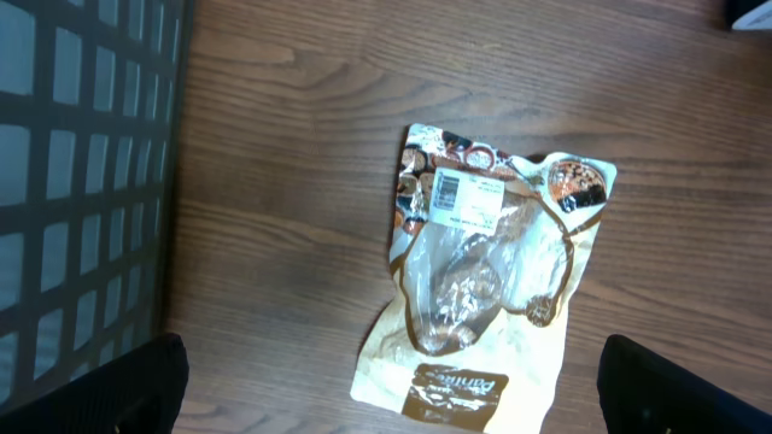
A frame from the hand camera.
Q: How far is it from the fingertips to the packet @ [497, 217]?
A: I'd put it at 20.7 cm.
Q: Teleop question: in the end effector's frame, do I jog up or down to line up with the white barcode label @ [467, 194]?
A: The gripper should go down.
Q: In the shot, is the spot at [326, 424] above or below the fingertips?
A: In the shot, the spot at [326, 424] is below the fingertips.
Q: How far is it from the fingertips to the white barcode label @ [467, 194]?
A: I'd put it at 20.2 cm.
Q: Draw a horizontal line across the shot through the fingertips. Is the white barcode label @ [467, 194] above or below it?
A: In the shot, the white barcode label @ [467, 194] is above the fingertips.
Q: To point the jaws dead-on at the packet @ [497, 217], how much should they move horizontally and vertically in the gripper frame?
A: It's 7.9 cm to the right and 5.1 cm down.
